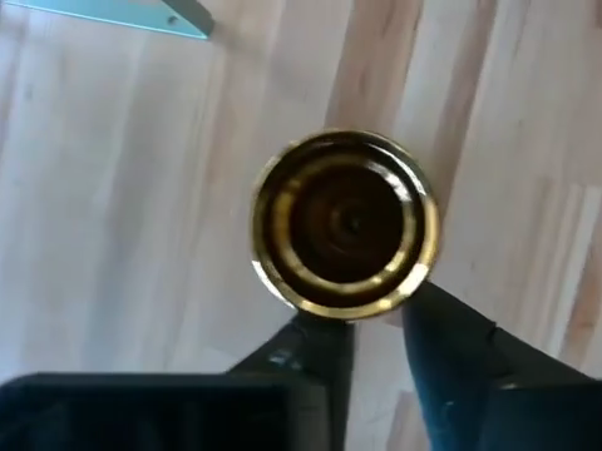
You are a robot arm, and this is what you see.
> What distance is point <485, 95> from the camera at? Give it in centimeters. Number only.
24.2
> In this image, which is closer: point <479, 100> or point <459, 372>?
point <459, 372>
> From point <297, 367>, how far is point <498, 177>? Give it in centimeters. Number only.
22.4
